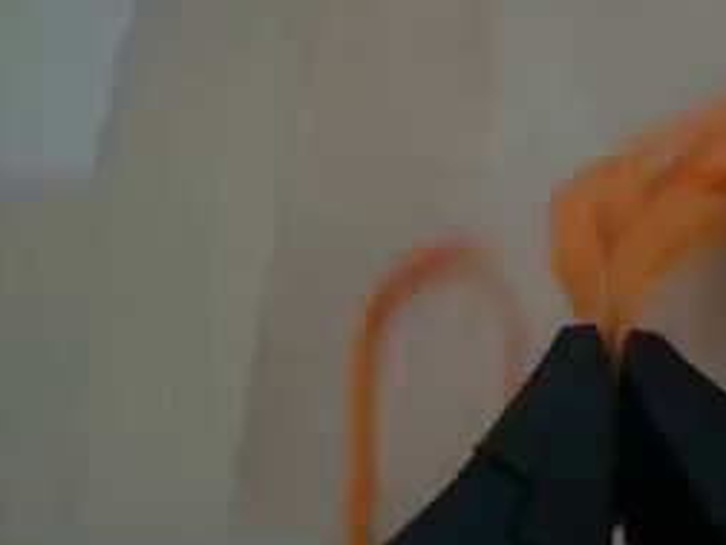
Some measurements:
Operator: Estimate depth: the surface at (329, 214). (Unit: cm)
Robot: 19.2 cm
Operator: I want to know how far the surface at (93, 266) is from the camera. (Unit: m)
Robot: 0.202 m
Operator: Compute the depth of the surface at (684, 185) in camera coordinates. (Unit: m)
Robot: 0.171 m
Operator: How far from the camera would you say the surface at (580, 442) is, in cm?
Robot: 7.5 cm
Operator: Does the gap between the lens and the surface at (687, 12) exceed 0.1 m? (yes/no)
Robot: yes
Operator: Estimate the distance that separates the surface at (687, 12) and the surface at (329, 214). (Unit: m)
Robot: 0.086 m
